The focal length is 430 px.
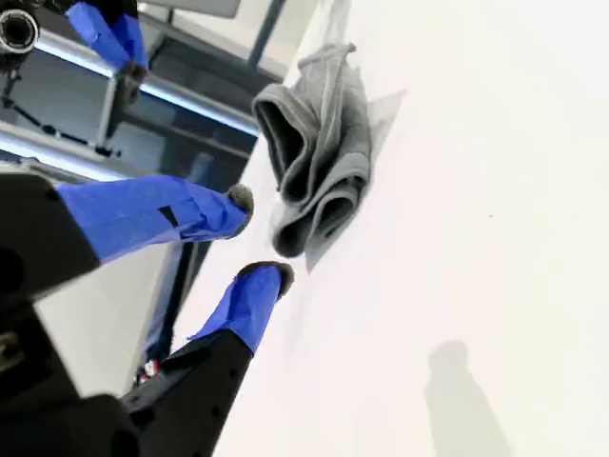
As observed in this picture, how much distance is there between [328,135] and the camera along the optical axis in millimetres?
261
